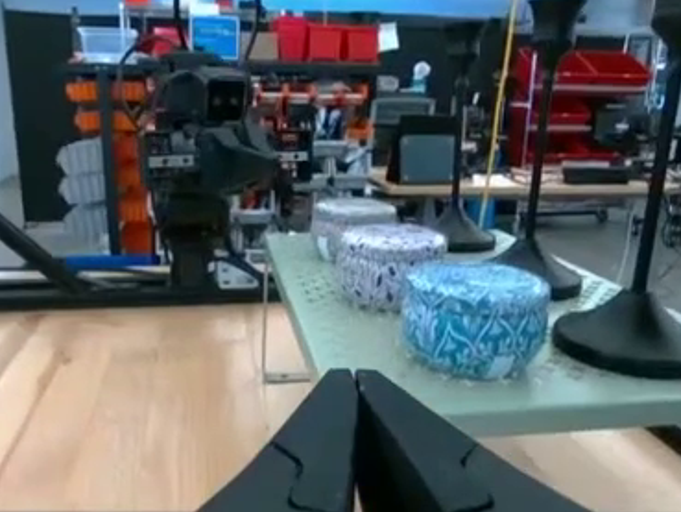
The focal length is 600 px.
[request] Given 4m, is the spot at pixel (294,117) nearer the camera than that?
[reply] yep
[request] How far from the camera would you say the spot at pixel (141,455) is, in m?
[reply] The camera is 0.414m from the spot at pixel (141,455).
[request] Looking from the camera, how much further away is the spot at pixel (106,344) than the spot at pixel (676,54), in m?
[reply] Looks like 0.349m.
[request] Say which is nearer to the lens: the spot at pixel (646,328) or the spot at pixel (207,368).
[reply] Looks like the spot at pixel (646,328).
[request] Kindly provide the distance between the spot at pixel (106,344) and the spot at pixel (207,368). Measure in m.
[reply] Close to 0.130m.
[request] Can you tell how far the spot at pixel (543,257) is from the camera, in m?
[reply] It's roughly 0.382m from the lens.
